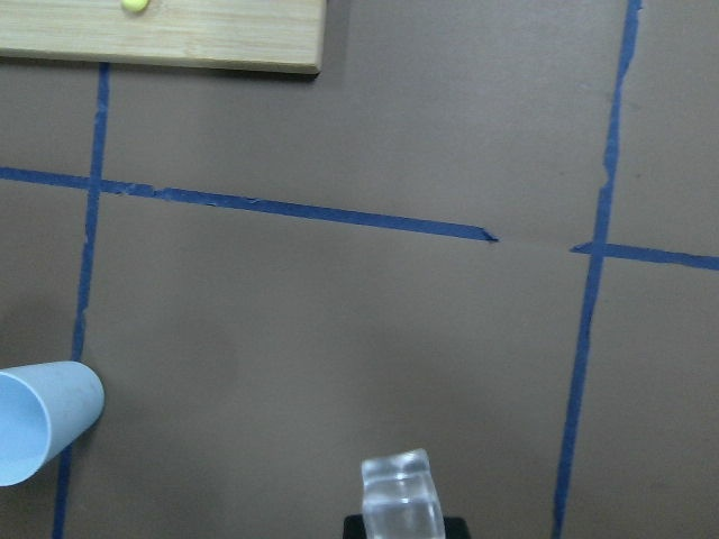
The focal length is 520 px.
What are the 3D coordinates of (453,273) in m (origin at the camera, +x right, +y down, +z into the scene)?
(0.070, 0.004, 0.395)

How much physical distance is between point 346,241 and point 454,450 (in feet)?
0.594

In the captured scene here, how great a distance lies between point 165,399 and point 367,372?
6.51 inches

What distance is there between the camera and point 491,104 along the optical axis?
1.274 feet

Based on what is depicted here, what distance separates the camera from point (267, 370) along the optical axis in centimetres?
41.1

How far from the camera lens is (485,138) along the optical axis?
38.9cm

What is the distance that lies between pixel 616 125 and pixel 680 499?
11.13 inches

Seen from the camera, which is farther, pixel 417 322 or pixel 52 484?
pixel 52 484

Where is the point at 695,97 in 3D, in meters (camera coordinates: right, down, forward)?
(0.243, -0.124, 0.376)

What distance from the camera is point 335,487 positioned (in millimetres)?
409

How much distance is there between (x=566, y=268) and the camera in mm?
388

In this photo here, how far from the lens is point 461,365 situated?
1.303 ft

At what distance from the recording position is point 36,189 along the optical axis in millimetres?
422

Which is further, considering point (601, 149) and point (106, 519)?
point (106, 519)

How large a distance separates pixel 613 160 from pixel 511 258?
0.339ft

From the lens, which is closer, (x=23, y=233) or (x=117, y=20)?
(x=117, y=20)

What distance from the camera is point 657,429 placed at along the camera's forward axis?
38.6 centimetres

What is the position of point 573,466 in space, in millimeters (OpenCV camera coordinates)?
(161, 150, 392)

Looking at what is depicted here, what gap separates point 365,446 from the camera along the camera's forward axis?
0.406 metres

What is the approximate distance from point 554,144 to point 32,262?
424 mm

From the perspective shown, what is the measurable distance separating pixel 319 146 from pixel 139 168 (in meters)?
0.146
